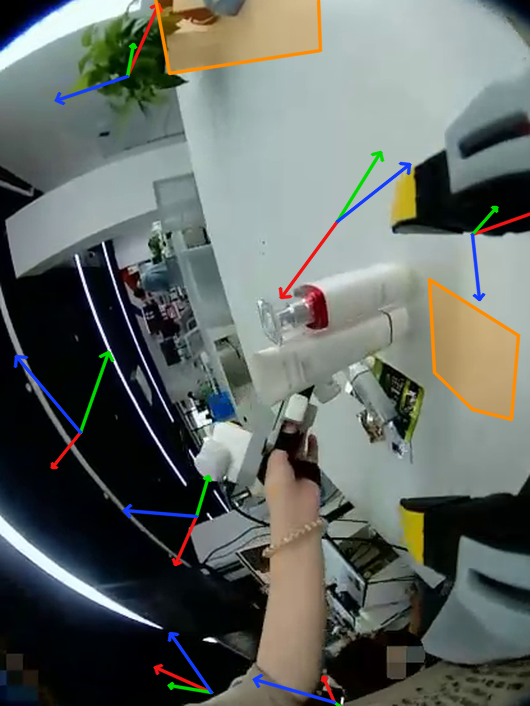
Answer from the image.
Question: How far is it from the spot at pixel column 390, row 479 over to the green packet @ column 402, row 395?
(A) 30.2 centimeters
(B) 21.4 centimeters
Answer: (B)

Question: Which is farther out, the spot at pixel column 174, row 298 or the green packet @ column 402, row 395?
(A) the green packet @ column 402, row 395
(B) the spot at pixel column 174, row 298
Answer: (B)

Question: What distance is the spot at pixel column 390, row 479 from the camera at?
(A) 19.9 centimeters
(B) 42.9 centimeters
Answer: (B)

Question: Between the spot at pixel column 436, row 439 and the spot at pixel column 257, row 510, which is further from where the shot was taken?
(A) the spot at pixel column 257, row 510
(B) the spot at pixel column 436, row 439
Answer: (A)

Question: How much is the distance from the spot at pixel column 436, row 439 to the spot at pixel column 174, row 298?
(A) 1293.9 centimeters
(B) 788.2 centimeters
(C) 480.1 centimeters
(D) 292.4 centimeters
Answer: (C)

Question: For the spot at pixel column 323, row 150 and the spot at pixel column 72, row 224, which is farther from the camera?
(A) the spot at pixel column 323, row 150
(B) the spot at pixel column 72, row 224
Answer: (B)

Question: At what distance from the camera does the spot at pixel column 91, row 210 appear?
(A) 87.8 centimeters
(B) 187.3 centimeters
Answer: (B)

